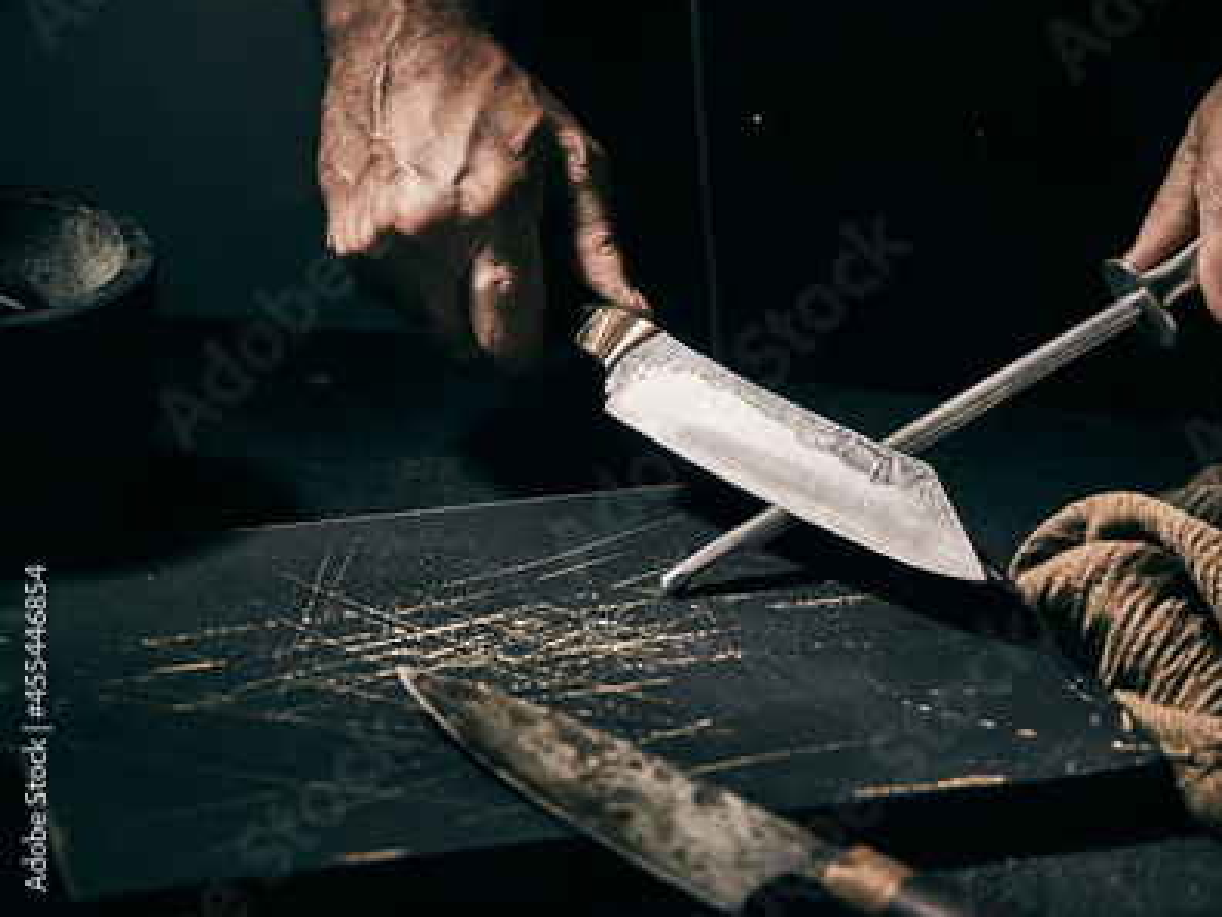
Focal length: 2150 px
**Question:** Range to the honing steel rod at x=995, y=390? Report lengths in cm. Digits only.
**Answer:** 87.5

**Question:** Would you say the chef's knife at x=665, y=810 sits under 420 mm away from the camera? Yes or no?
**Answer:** No.

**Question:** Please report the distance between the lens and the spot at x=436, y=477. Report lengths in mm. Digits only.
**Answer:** 980

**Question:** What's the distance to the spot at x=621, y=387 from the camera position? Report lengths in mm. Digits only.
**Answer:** 882

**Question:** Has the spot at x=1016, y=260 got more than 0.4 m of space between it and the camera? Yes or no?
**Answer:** Yes.

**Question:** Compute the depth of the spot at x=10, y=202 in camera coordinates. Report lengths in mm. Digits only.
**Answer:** 901

